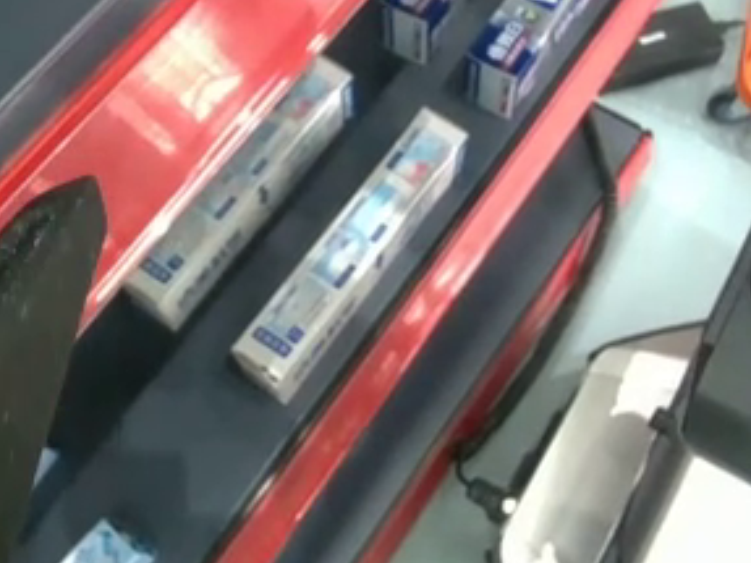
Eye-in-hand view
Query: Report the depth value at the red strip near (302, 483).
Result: 60.3 cm
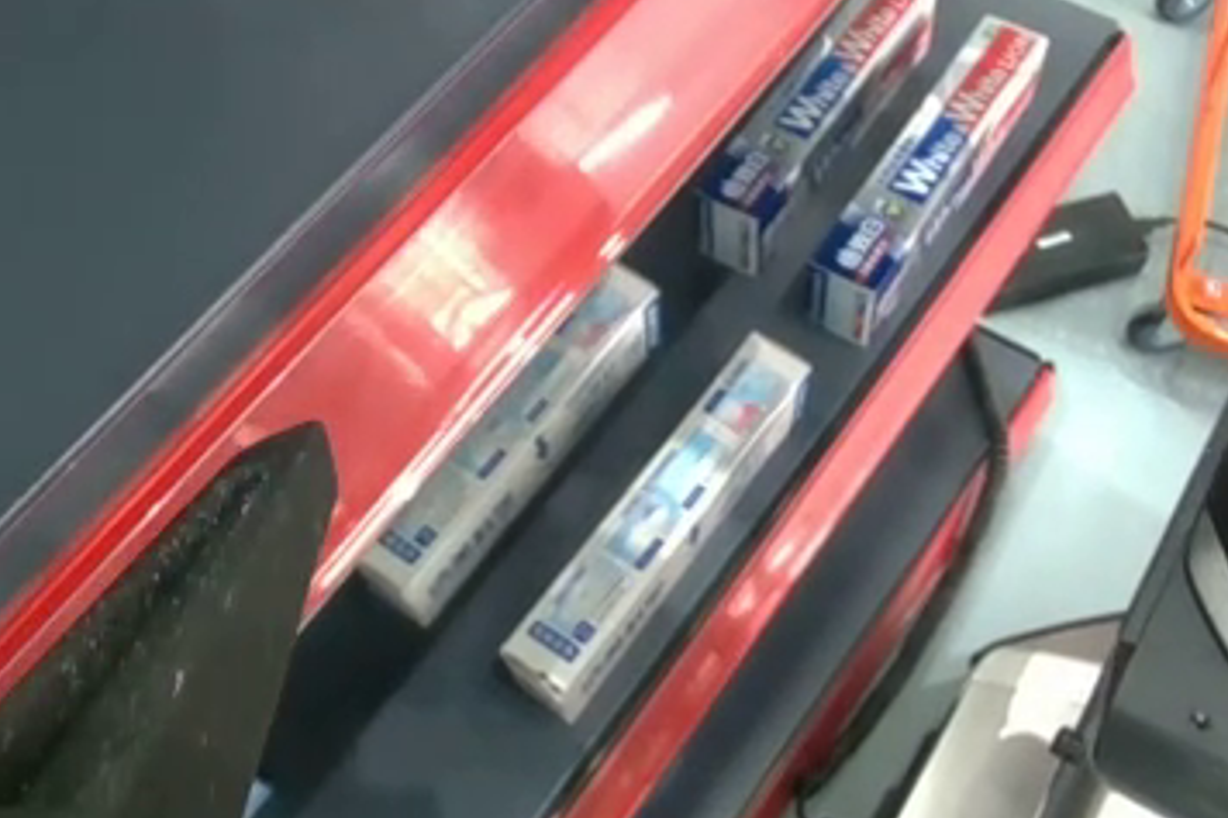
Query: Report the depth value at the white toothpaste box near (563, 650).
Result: 56.8 cm
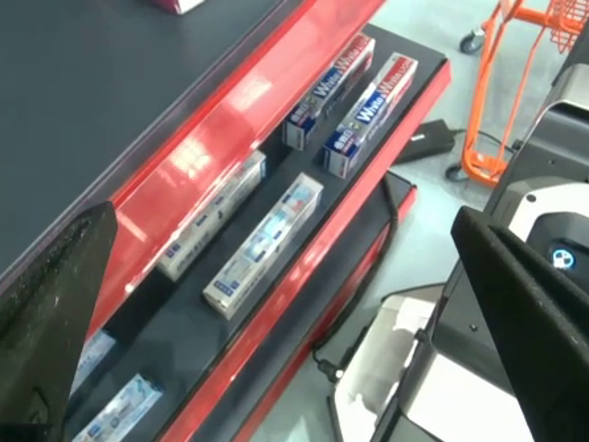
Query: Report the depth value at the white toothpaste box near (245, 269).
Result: 58.8 cm
